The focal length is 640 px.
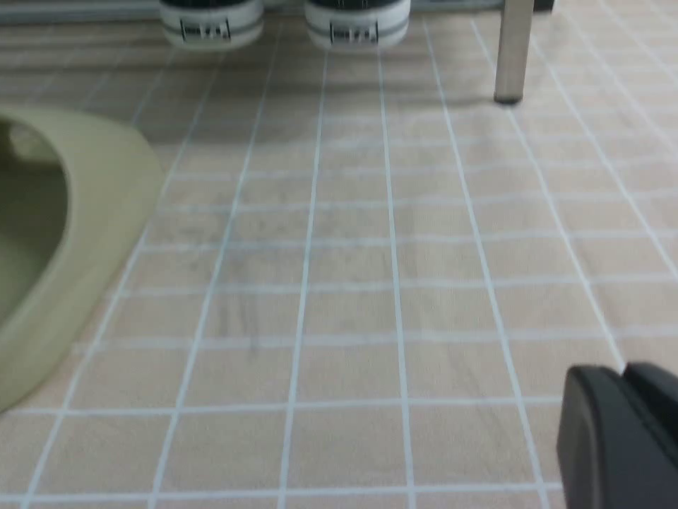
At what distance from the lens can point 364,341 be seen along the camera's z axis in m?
0.27

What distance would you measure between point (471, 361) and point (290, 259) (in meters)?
0.11

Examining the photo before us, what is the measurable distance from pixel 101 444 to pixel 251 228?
0.456 feet

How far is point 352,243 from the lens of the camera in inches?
12.90

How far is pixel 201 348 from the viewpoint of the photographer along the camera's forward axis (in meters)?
0.28

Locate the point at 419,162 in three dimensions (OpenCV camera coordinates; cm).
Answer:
(4.8, -5.5, 38.5)

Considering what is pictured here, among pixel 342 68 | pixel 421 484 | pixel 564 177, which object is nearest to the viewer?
pixel 421 484

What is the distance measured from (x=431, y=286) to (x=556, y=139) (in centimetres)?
16.1

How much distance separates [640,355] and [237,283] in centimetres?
18.0

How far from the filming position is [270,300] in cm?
29.8

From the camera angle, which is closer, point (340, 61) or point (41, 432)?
point (41, 432)

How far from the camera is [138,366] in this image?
271 mm

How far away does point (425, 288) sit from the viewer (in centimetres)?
29.8

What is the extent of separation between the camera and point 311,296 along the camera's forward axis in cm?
29.8

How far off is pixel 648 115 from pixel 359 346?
0.27 metres

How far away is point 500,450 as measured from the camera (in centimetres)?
22.8

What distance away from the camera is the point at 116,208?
1.050 feet

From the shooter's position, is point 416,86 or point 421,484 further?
point 416,86

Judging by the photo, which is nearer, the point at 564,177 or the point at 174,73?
the point at 564,177

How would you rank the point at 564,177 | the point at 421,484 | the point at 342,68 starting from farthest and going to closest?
1. the point at 342,68
2. the point at 564,177
3. the point at 421,484

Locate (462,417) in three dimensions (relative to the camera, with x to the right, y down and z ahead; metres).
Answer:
(0.047, 0.061, 0.239)

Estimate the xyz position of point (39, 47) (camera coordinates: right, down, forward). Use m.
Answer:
(-0.267, -0.185, 0.580)

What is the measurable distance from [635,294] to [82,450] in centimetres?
23.9
